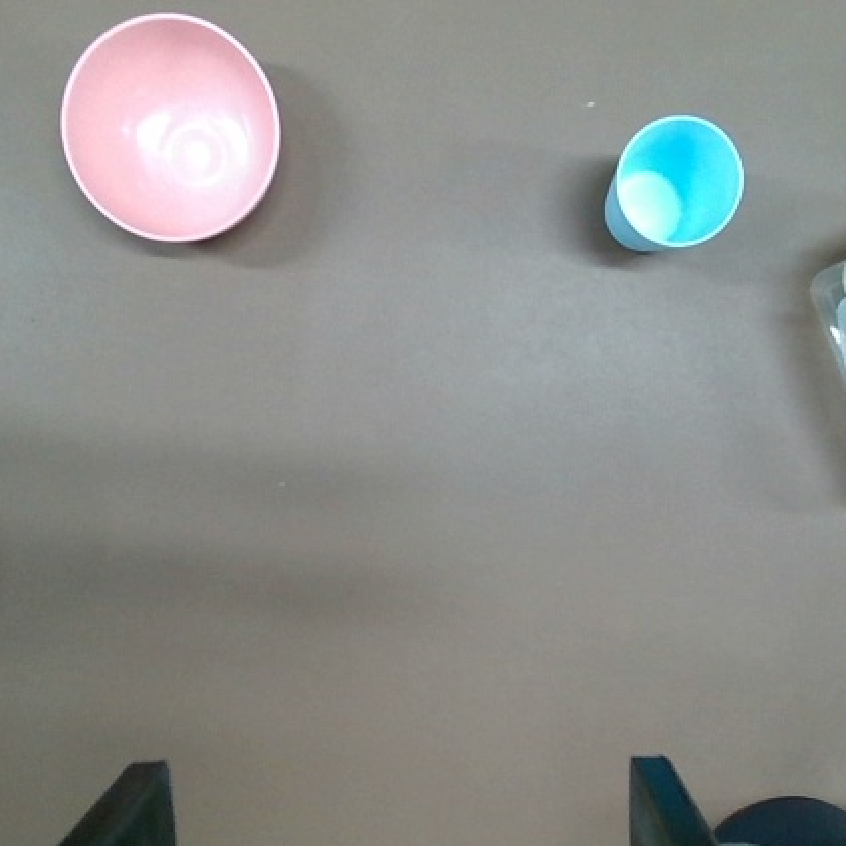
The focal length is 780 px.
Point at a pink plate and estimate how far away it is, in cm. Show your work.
Pixel: (171, 119)
Opposite edges: (63, 128), (280, 128)
Size in pixels = 280 - 63 = 217 px
True size ≈ 13.4 cm
Distance = focal length * true size / size in pixels = 780 * 13.4 / 217 = 48.2 cm
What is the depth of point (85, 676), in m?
0.574
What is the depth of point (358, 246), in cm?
53.7
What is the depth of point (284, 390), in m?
0.549
